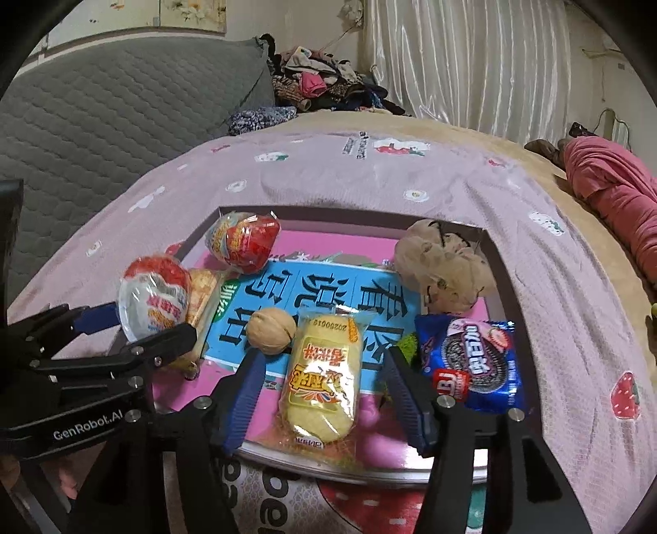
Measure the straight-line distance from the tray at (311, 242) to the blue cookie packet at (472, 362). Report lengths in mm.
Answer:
approx. 192 mm
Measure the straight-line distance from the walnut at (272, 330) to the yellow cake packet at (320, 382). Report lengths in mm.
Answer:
approx. 47 mm
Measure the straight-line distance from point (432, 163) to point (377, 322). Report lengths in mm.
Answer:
approx. 398 mm
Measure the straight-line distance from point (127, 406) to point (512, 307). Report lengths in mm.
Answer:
approx. 246 mm
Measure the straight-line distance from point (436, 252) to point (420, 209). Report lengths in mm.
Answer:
approx. 155 mm
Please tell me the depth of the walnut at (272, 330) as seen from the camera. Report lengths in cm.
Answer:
approx. 16 cm
